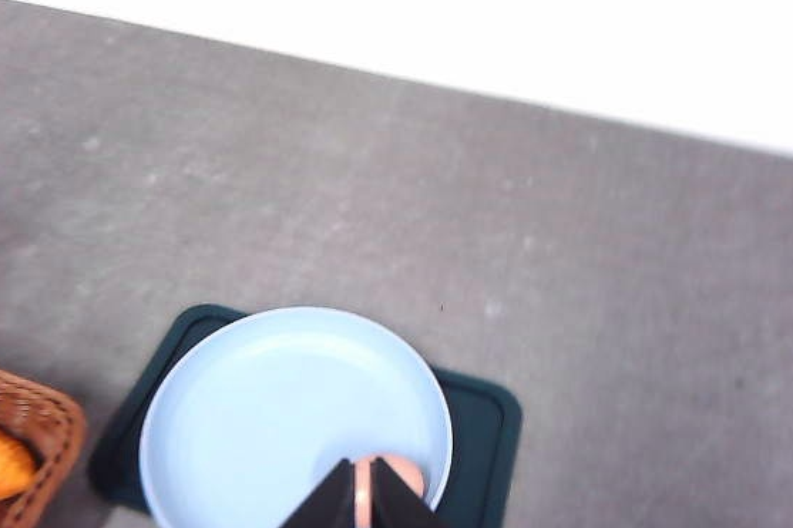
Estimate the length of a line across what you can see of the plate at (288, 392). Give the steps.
Real span: about 19.7 cm
Opposite edges: (143, 476), (436, 381)
Span in the image = sqrt((436 - 143)^2 + (476 - 381)^2) = 308 px
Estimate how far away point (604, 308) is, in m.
0.519
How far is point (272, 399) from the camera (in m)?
0.453
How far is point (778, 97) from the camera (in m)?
0.598
